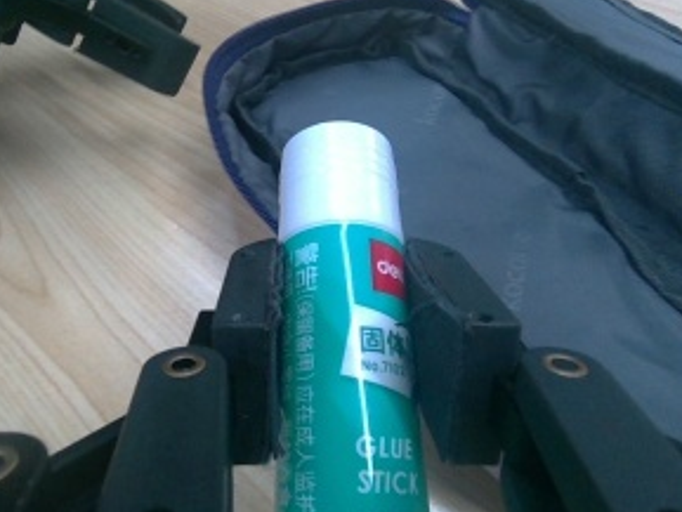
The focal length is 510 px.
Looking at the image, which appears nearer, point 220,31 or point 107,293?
point 107,293

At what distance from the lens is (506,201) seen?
197 mm

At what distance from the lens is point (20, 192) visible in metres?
0.206

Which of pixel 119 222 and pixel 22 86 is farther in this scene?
pixel 22 86

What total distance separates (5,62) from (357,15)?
0.194 metres

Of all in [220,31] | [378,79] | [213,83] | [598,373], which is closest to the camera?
[598,373]

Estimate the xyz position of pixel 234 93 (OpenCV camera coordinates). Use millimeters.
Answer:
(-44, -68, 210)

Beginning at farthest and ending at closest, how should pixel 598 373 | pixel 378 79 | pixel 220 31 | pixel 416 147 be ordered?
1. pixel 220 31
2. pixel 378 79
3. pixel 416 147
4. pixel 598 373

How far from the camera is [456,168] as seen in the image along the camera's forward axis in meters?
0.208

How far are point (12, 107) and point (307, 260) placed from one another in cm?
22.7

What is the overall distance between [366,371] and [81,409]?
0.363 ft

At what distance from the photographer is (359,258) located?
0.312 ft

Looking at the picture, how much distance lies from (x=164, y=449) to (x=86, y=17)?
16.4cm

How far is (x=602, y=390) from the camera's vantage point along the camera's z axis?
67 millimetres

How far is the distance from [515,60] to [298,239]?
0.556 feet

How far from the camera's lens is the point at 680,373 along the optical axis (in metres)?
0.156

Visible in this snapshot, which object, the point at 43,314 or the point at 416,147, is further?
the point at 416,147

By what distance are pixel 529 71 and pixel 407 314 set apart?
0.550ft

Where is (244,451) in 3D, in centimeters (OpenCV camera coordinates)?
(-1.5, 3.0, 7.7)

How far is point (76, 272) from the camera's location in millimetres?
182

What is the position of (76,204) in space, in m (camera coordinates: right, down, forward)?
(-0.109, -0.021, 0.202)

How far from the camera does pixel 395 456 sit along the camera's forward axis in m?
0.081

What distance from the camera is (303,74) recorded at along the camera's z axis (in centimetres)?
23.7
